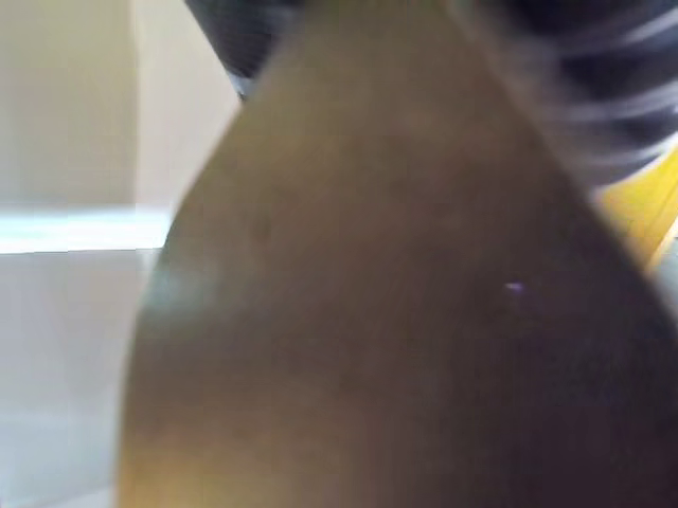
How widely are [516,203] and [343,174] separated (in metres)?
0.04

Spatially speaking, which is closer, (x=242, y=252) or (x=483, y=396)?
(x=483, y=396)

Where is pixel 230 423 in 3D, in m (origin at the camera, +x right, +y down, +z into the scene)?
(-0.032, 0.041, 0.091)

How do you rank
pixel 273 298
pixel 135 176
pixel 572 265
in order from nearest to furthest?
pixel 572 265, pixel 273 298, pixel 135 176

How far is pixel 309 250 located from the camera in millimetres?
85

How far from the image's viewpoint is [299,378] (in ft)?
0.26

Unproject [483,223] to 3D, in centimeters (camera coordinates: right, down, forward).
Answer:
(2.8, -1.0, 6.9)

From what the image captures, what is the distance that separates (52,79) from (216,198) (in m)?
0.71

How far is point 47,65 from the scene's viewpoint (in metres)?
0.55

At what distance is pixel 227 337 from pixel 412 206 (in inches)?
2.53

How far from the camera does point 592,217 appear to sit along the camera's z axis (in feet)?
0.20

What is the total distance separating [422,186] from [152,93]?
752 mm

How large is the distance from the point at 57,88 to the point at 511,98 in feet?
2.56

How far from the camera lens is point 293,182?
0.301 feet

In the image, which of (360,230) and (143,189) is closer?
(360,230)

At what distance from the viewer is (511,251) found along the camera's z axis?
6.6 centimetres

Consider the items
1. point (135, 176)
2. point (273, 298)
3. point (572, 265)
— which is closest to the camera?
point (572, 265)

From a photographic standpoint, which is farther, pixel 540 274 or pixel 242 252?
pixel 242 252

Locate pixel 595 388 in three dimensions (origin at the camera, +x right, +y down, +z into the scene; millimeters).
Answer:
(44, 20, 59)

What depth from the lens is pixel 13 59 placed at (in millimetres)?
522

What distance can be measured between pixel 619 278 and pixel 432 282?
0.03 metres

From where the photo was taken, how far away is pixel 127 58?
594 mm

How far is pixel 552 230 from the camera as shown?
64 mm
